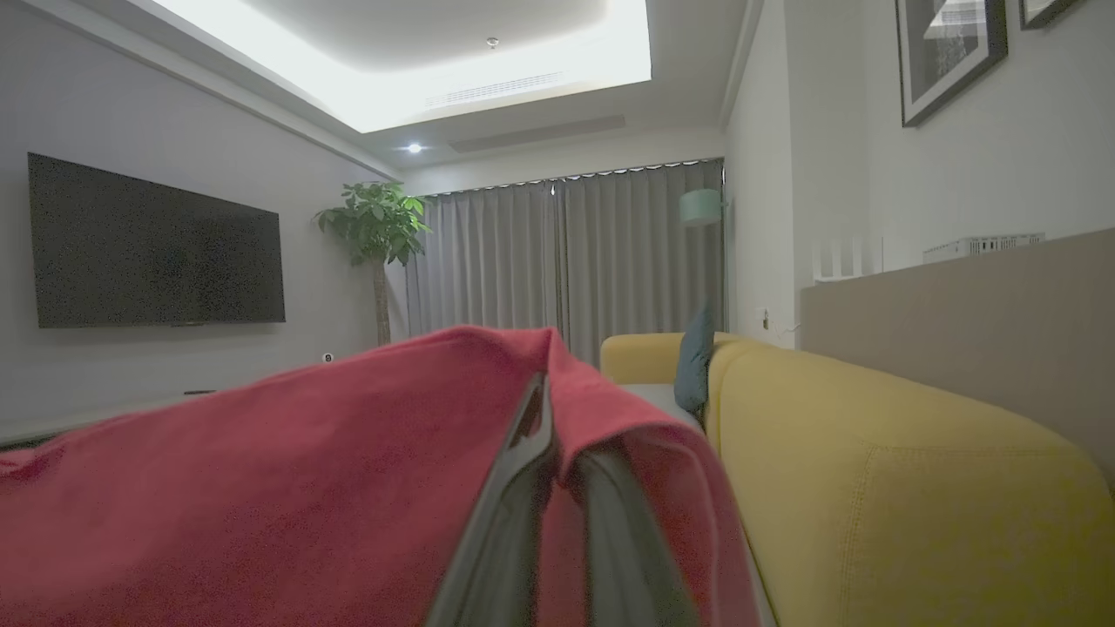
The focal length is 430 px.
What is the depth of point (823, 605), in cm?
52.5
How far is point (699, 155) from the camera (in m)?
3.560
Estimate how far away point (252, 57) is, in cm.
252.1
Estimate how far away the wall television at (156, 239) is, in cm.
218.0
